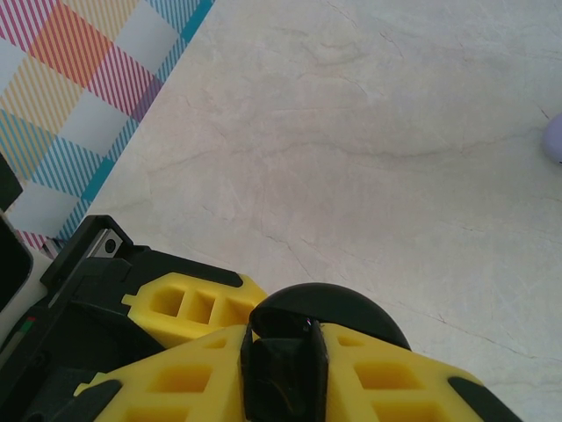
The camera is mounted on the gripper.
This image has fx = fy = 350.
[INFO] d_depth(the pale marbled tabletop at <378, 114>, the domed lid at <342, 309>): 27.0 centimetres
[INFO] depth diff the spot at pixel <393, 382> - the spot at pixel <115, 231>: -7.6 centimetres
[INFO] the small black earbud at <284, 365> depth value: 8.6 centimetres
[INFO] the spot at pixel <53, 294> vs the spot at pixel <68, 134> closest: The spot at pixel <53, 294>
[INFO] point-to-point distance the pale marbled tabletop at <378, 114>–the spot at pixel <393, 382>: 33.7 centimetres
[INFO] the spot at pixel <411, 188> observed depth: 32.5 centimetres
